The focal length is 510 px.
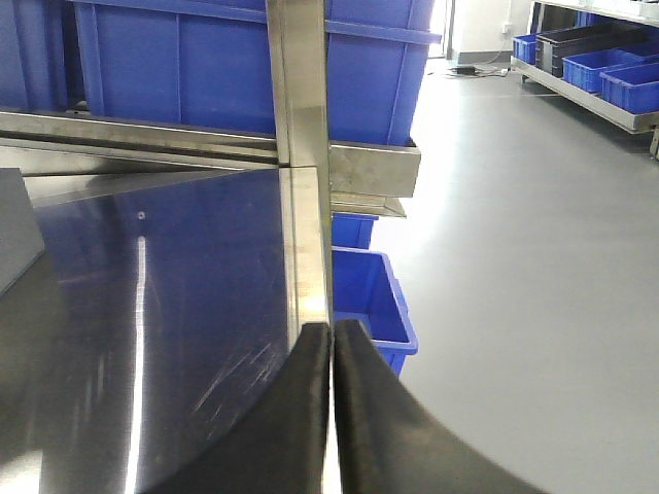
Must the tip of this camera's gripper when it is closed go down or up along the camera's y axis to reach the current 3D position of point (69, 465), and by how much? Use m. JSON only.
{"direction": "down", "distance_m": 0.091}

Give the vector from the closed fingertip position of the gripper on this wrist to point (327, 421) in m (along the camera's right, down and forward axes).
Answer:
(0.000, 0.006, -0.024)

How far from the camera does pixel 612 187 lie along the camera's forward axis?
2.525 m

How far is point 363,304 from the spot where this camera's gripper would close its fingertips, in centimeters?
118.7

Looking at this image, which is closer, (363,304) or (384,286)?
(384,286)

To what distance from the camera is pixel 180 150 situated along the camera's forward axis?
26.59 inches

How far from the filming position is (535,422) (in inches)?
49.60

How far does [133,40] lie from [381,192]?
386mm

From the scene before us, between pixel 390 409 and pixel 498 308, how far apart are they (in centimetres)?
170.5

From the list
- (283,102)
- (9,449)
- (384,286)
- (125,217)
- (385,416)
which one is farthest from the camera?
(384,286)

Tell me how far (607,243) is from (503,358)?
2.935ft

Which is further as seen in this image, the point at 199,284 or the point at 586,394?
the point at 586,394

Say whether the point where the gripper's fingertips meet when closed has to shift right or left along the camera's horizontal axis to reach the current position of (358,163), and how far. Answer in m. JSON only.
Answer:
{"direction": "right", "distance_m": 0.041}

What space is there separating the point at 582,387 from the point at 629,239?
0.968 metres

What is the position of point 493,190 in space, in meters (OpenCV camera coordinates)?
(0.807, -0.195, 2.522)

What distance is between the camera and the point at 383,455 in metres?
0.066

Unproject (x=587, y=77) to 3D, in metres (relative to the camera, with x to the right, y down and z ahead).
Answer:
(1.616, -0.960, 3.232)

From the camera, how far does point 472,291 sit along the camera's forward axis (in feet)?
5.791

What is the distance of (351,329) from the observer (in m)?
0.111

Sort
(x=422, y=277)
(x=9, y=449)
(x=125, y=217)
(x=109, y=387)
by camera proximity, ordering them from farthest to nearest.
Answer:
(x=422, y=277)
(x=125, y=217)
(x=109, y=387)
(x=9, y=449)

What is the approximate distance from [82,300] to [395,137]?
1.606ft

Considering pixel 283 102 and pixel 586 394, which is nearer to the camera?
pixel 283 102

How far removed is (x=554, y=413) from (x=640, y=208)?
143.6 centimetres

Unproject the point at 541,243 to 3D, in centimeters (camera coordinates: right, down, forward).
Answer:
(84.5, 5.2, 205.4)

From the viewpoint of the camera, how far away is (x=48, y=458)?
26.8 cm

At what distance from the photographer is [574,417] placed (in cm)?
127.5

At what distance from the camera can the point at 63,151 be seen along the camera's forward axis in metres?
0.636
